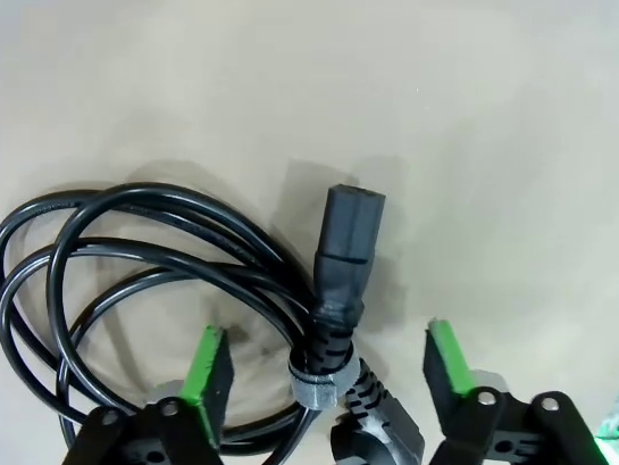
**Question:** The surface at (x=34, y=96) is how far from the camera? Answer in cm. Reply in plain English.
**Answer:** From the lens, the surface at (x=34, y=96) is about 10.8 cm away.

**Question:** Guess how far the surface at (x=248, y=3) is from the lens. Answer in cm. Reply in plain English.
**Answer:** The z-distance from the camera to the surface at (x=248, y=3) is 11.0 cm.

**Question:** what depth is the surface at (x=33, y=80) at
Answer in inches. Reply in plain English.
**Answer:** Looking through the camera, the surface at (x=33, y=80) is about 4.2 in away.

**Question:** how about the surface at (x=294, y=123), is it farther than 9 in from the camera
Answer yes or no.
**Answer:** No

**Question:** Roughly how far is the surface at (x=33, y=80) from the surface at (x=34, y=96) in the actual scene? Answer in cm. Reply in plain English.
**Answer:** The vector from the surface at (x=33, y=80) to the surface at (x=34, y=96) has a length of 0.5 cm.

